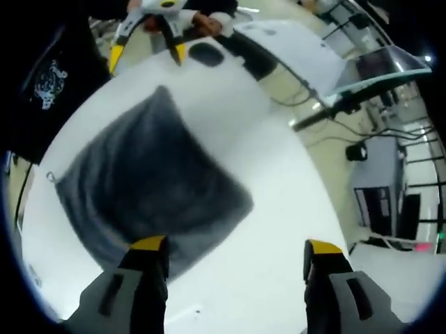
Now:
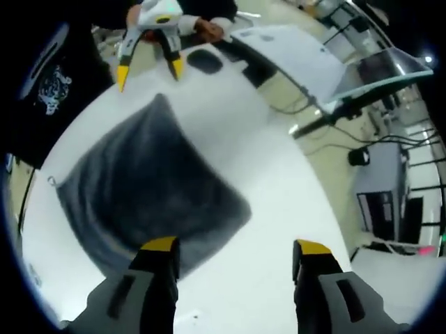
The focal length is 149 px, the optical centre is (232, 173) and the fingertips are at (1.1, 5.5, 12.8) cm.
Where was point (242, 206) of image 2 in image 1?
[244, 197]
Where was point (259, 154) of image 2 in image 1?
[261, 146]
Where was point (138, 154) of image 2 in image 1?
[140, 144]
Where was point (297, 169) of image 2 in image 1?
[299, 163]
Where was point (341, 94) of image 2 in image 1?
[341, 88]
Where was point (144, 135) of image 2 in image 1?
[146, 126]
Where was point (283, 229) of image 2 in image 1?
[285, 222]
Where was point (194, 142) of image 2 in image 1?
[197, 134]
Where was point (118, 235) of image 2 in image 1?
[119, 229]
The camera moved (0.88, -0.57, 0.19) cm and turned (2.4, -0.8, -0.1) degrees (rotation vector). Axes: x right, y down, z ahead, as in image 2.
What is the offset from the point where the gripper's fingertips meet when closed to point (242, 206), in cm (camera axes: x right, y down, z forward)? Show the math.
Match in image 1: (244, 197)
Lens distortion: small
Without the rotation = (244, 197) rotated by (-2.4, 0.8, 0.1) degrees = (246, 204)
Parallax in x = 246 - 242 = 4 px, too small to triangulate
Depth: about 28.5 cm
Right of the camera: about 2.1 cm
Down from the camera: about 6.4 cm
From the fingertips = (right, down, depth) - fingertips = (2.1, 6.4, 28.5) - (1.1, 5.5, 12.8) = (1.0, 0.9, 15.7) cm
Is that point where the fingertips would close? no
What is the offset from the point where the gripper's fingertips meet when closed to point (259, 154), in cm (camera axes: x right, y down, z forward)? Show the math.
Match in image 1: (261, 146)
Lens distortion: small
Without the rotation = (261, 146) rotated by (-2.4, 0.8, 0.1) degrees = (263, 152)
Parallax in x = 263 - 259 = 4 px, too small to triangulate
Depth: about 31.2 cm
Right of the camera: about 5.8 cm
Down from the camera: about -4.1 cm
From the fingertips = (right, down, depth) - fingertips = (5.8, -4.1, 31.2) - (1.1, 5.5, 12.8) = (4.7, -9.6, 18.4) cm
Is that point where the fingertips would close? no
